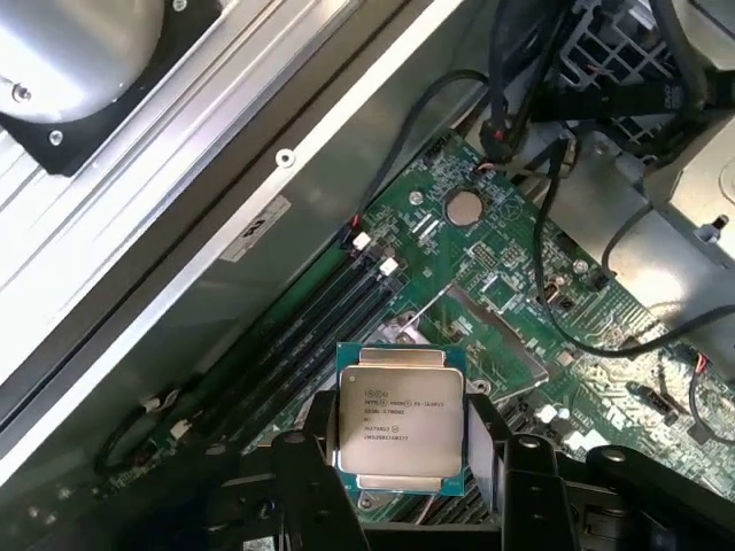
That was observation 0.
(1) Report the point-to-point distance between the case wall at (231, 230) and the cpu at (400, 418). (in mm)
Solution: Looks like 74 mm.
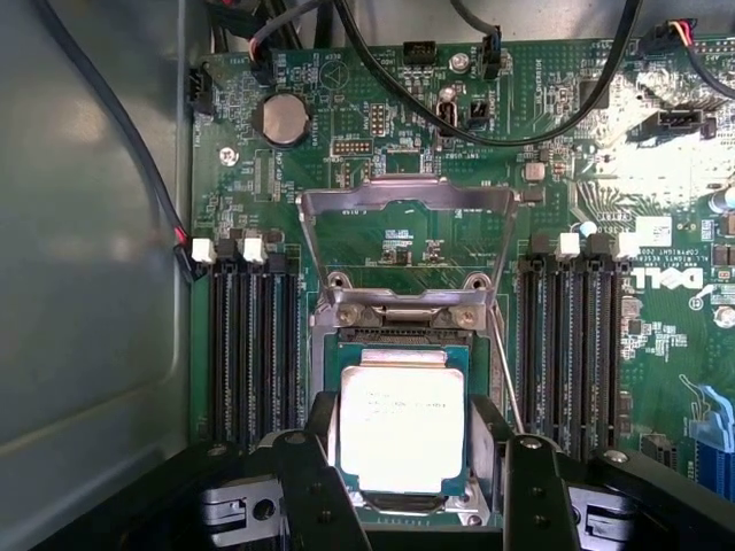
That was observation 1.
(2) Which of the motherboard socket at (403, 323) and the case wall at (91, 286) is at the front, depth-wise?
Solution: I'd say the case wall.
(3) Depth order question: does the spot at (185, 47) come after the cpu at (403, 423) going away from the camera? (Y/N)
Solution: Y.
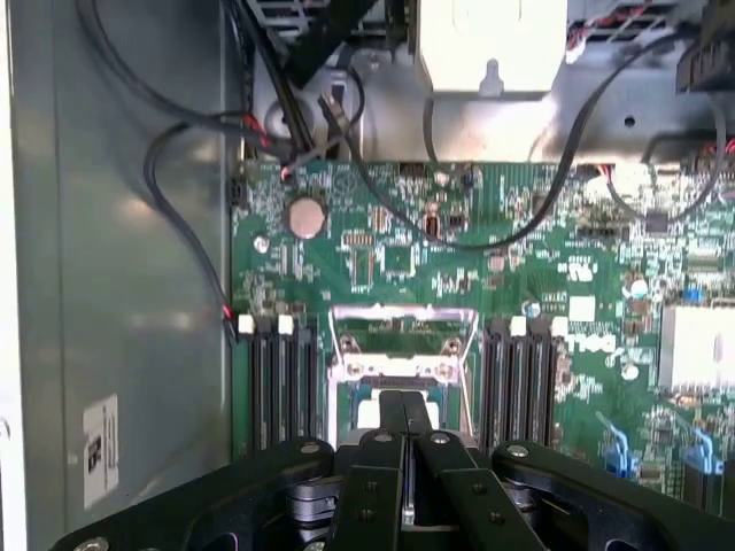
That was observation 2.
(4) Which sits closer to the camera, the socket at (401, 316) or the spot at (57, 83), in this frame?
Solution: The spot at (57, 83) is nearer.
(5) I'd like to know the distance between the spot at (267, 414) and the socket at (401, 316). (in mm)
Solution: They're about 91 mm apart.
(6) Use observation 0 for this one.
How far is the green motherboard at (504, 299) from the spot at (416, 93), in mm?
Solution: Roughly 131 mm in a straight line.
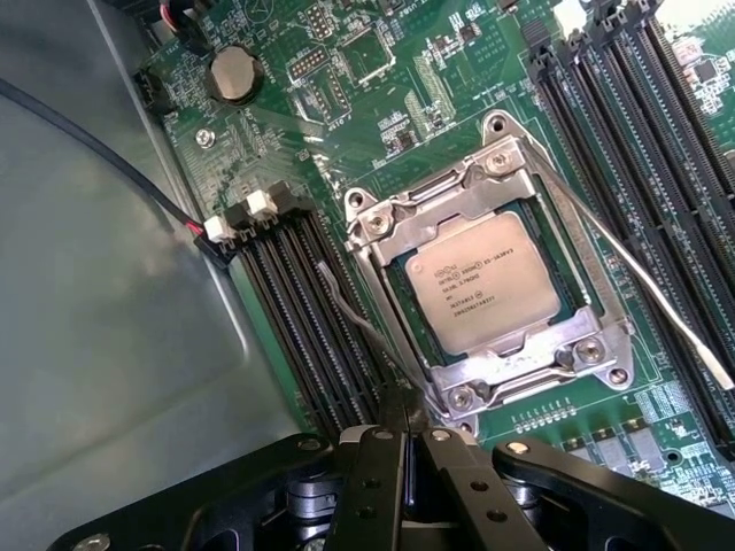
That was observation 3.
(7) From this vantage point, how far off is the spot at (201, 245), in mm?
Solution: Around 176 mm.
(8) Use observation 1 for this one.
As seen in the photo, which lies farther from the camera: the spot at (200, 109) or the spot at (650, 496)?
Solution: I'd go with the spot at (200, 109).
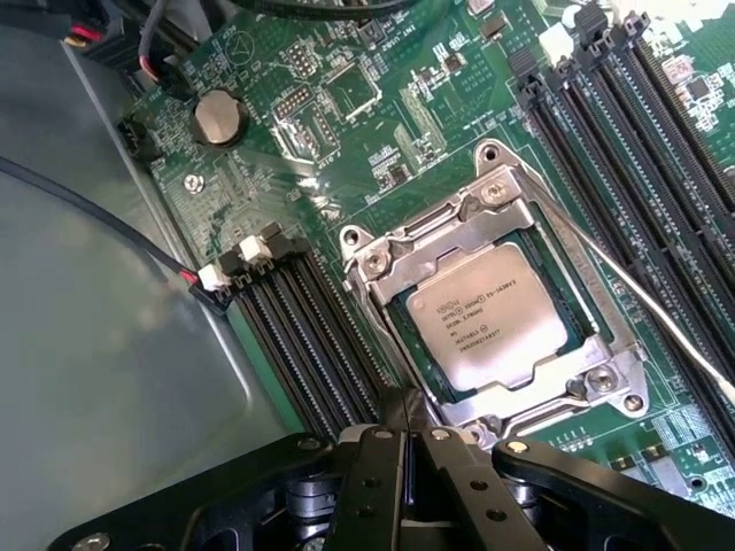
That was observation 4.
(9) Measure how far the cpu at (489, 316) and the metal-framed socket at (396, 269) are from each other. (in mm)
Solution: Best guess: 35 mm.
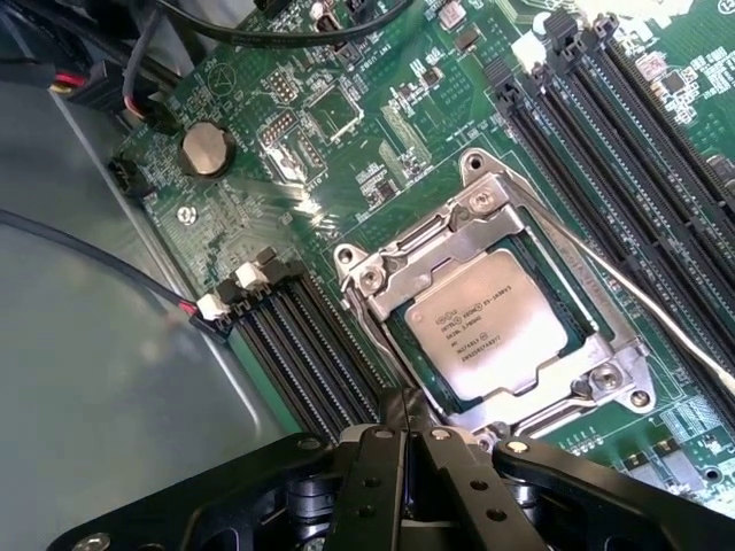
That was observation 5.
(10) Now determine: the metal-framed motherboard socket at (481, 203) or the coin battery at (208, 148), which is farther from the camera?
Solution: The coin battery, by depth.
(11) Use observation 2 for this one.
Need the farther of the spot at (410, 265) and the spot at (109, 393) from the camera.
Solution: That would be the spot at (410, 265).
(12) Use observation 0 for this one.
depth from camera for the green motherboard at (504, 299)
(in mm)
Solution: It's about 259 mm away.
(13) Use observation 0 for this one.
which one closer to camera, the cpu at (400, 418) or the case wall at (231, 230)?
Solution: Pretty sure it's the case wall.
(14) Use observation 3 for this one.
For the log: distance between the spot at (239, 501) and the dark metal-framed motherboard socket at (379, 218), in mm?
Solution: It comes to 105 mm.
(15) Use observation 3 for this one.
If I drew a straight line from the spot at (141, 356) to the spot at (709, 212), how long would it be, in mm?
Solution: Roughly 178 mm.
